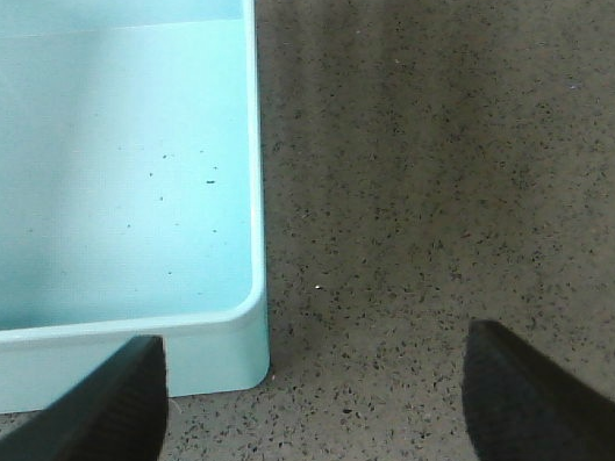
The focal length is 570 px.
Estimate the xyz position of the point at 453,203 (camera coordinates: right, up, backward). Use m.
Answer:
(0.090, 0.016, -0.347)

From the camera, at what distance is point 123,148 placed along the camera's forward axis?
38.4 cm

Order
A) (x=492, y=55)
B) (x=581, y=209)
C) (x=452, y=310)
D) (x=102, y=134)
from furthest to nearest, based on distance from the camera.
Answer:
(x=492, y=55) → (x=102, y=134) → (x=581, y=209) → (x=452, y=310)

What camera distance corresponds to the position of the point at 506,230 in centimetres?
33.4

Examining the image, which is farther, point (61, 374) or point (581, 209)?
point (581, 209)

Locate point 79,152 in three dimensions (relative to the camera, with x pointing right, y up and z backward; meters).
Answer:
(-0.150, 0.052, -0.384)

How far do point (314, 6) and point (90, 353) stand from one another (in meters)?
0.34

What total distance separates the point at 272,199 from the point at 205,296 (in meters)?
0.08

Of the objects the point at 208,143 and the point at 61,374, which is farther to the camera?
the point at 208,143

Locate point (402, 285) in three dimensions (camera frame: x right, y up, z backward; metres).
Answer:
(0.054, -0.031, -0.319)

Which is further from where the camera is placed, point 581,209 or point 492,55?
point 492,55

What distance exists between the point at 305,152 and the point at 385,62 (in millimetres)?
105

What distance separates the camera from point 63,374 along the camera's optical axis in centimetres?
23.9

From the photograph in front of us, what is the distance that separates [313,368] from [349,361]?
1.9cm

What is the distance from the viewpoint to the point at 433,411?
0.916 feet

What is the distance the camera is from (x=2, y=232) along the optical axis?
35.2 centimetres

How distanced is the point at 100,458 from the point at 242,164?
0.30 m

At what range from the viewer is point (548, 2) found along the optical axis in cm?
44.6

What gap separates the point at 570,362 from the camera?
28.8 centimetres

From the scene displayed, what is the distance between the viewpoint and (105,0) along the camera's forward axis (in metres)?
0.44

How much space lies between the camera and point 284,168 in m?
0.37

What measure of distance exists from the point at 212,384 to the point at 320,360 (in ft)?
0.19

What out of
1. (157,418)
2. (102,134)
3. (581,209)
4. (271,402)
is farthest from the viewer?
(102,134)
